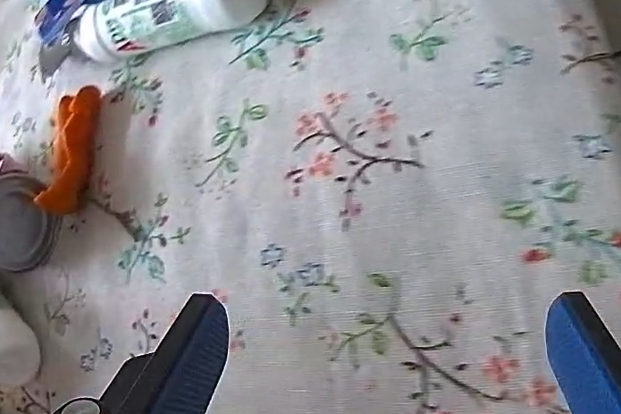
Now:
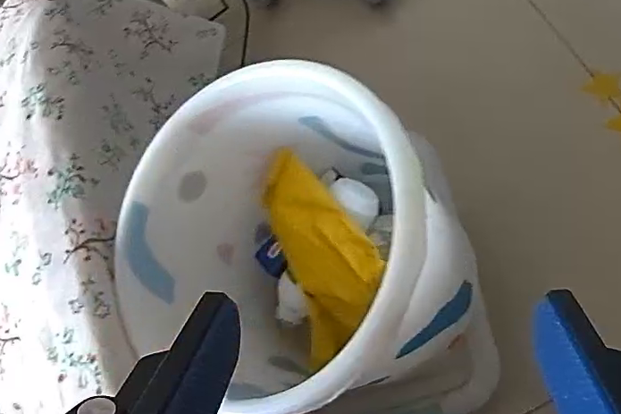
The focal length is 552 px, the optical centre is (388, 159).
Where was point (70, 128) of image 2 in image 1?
out of view
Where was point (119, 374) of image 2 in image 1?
out of view
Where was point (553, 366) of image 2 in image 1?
on the gripper
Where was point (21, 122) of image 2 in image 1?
out of view
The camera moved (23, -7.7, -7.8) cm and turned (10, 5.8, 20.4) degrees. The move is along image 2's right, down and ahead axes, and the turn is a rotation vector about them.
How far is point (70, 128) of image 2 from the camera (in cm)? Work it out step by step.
Same point in image 1: out of view, so can't triangulate
Estimated depth ≈ 34.2 cm
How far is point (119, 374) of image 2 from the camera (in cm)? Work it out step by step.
Same point in image 1: out of view, so can't triangulate
Estimated depth ≈ 24.7 cm
